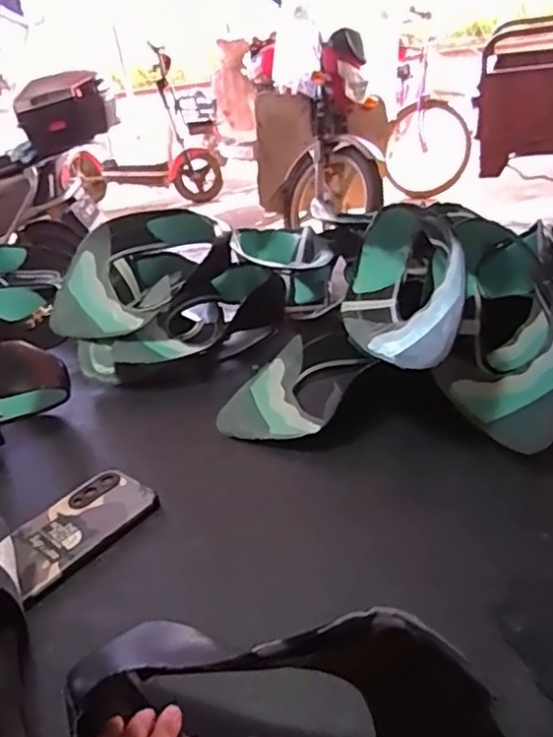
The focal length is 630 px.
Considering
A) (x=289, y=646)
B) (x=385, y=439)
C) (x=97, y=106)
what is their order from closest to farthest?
1. (x=289, y=646)
2. (x=385, y=439)
3. (x=97, y=106)

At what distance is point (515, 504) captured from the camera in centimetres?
53.0

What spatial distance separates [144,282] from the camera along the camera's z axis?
0.874 meters

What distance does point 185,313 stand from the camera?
0.879m

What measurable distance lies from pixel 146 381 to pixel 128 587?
0.315m

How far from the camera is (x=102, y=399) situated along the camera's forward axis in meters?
0.749

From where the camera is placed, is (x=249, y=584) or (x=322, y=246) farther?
(x=322, y=246)

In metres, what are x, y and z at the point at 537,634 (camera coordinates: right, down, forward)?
(0.173, 0.176, 0.418)

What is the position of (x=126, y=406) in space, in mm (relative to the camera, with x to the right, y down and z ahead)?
(-175, 45, 734)

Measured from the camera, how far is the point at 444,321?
0.592 meters

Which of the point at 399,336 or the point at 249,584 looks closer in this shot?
the point at 249,584

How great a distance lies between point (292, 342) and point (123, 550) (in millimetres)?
316

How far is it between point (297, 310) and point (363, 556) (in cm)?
46.3

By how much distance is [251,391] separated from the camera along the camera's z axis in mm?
716

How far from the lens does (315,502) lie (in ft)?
1.803

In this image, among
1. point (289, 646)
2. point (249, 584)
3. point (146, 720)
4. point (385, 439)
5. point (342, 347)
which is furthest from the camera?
point (342, 347)

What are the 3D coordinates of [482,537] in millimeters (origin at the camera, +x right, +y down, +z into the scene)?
(162, 133, 496)

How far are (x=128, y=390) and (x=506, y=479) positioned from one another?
438 millimetres

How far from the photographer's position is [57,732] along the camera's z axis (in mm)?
399

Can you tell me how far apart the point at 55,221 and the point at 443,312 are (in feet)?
8.121

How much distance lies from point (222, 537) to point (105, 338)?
34.7 cm

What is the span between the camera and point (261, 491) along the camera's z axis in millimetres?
577

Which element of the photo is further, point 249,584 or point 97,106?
point 97,106
